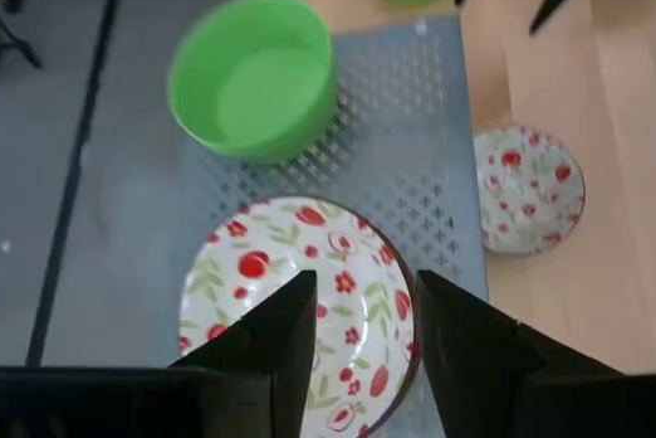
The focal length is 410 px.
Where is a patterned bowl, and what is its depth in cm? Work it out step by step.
Pixel: (527, 169)
Opposite edges: (526, 127), (537, 252)
Size in pixels = √((537 − 526)² + (252 − 127)²) = 125 px
True size ≈ 11.8 cm
Distance = focal length × true size / size in pixels = 410 × 11.8 / 125 = 38.7 cm
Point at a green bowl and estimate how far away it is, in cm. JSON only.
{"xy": [254, 66], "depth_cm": 32.4}
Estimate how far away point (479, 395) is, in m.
0.071
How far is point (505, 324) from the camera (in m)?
0.074
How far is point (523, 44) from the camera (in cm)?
46.5
